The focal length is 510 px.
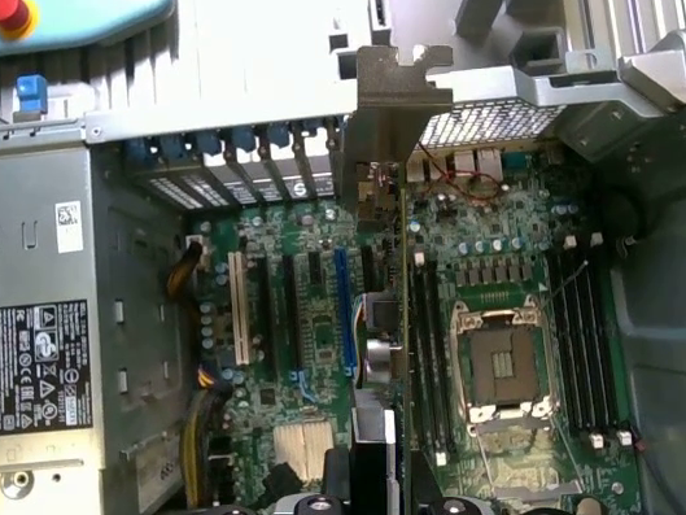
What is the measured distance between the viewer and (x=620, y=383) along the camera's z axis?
1.265ft

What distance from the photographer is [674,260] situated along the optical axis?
0.315 m

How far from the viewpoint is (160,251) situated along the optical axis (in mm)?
354

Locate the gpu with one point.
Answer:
[403, 279]

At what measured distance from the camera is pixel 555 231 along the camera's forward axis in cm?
40.3

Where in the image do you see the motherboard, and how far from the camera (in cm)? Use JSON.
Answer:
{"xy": [297, 383], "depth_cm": 39.0}

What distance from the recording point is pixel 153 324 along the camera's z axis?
330mm

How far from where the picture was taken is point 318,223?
1.344ft

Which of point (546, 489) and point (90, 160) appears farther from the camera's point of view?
point (546, 489)

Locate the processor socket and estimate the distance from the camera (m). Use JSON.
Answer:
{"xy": [498, 369], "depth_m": 0.390}

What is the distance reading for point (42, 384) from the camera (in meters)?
0.250

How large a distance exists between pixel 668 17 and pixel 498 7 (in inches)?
6.37

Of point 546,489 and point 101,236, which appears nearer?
point 101,236

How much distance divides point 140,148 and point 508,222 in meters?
0.275

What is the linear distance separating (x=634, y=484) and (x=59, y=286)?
414mm

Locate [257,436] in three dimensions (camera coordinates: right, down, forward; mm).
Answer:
(-66, 138, 387)

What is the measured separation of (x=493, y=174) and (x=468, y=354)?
13.7 centimetres

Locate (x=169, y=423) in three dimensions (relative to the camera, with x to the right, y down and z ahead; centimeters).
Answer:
(-11.7, 11.2, 33.7)

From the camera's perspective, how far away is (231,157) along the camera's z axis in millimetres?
305

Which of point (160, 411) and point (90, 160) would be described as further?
point (160, 411)
